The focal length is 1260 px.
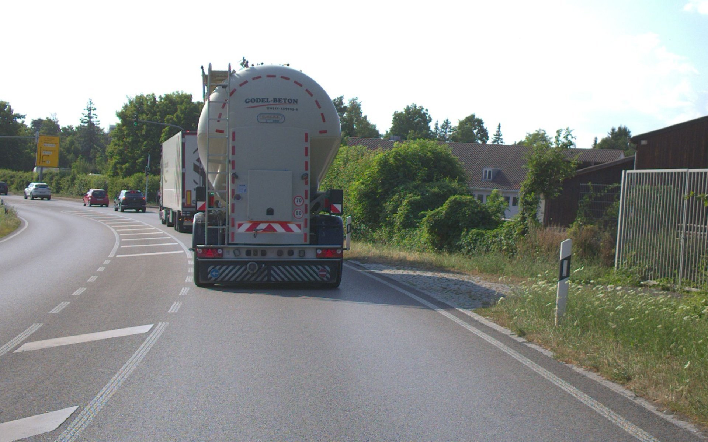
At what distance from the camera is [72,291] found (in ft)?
65.8

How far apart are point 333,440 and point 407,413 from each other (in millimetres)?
1299

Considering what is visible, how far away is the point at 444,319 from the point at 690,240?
10.7 metres

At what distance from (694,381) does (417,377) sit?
2.46 m

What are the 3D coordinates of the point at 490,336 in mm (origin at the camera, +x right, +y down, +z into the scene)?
(1581, 1353, 14392)

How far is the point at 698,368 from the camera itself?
34.4 ft

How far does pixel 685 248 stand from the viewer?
25.9 m

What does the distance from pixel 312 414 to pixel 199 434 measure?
3.27ft

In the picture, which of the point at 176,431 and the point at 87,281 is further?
the point at 87,281

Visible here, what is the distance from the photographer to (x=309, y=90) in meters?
21.2

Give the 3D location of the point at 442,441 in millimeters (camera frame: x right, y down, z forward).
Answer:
(580, 1430, 8065)

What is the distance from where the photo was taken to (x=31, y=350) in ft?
41.1

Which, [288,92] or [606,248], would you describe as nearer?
[288,92]

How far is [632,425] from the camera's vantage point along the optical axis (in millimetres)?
8715

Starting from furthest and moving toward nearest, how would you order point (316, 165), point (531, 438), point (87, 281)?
point (87, 281) → point (316, 165) → point (531, 438)

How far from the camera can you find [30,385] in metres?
10.2

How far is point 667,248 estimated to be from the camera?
26.7m

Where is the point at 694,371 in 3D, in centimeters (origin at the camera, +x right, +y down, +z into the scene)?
(279, 126, 1029)

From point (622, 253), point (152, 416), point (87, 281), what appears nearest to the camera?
point (152, 416)

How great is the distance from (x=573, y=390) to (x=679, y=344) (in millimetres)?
2186

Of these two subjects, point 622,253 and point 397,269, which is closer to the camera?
point 397,269

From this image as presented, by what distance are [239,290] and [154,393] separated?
10.7 metres

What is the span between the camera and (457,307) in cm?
1831
